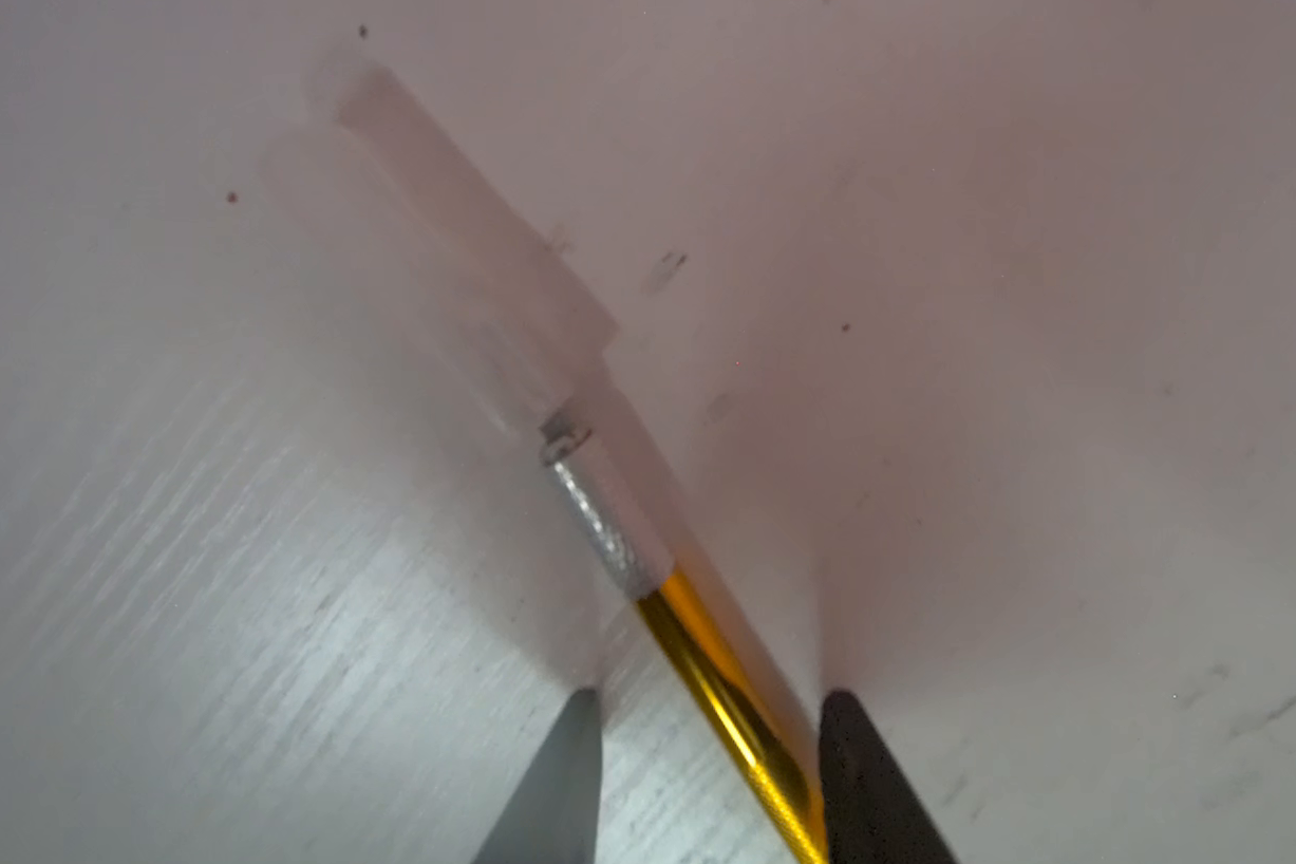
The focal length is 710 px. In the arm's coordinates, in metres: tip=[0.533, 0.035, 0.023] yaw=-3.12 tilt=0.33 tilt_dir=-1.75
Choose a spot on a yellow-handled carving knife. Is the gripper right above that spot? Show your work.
Yellow-handled carving knife: at (686, 621)
Going straight down, the gripper lands at: (707, 718)
Offset right in the picture ≈ -0.003 m
Offset up in the picture ≈ 0.013 m
Picture right, in the arm's axes = (cos(yaw), sin(yaw)) = (cos(-3.12), sin(-3.12)) = (-1.000, -0.022)
Picture up, in the arm's axes = (-sin(yaw), cos(yaw)) = (0.022, -1.000)
Move = offset right × picture right + offset up × picture up = -0.003 × (-1.000, -0.022) + 0.013 × (0.022, -1.000) = (0.003, -0.013) m
New position = tip + move = (0.533, 0.035) + (0.003, -0.013) = (0.536, 0.022) m
Distance to move = √(0.003² + (-0.013)²) = 0.013 m
Lined up (within 0.02 m)? 0.013 < 0.02, so yes
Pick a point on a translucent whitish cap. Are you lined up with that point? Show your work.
Translucent whitish cap: at (471, 227)
Going straight down, the gripper lands at: (707, 718)
Offset right in the picture ≈ -0.029 m
Offset up in the picture ≈ 0.063 m
Picture right, in the arm's axes = (cos(yaw), sin(yaw)) = (cos(-3.12), sin(-3.12)) = (-1.000, -0.022)
Picture up, in the arm's axes = (-sin(yaw), cos(yaw)) = (0.022, -1.000)
Move = offset right × picture right + offset up × picture up = -0.029 × (-1.000, -0.022) + 0.063 × (0.022, -1.000) = (0.030, -0.062) m
New position = tip + move = (0.533, 0.035) + (0.030, -0.062) = (0.563, -0.027) m
Distance to move = √(0.030² + (-0.062)²) = 0.069 m
Lined up (within 0.02 m)? 0.069 ≥ 0.02, so no
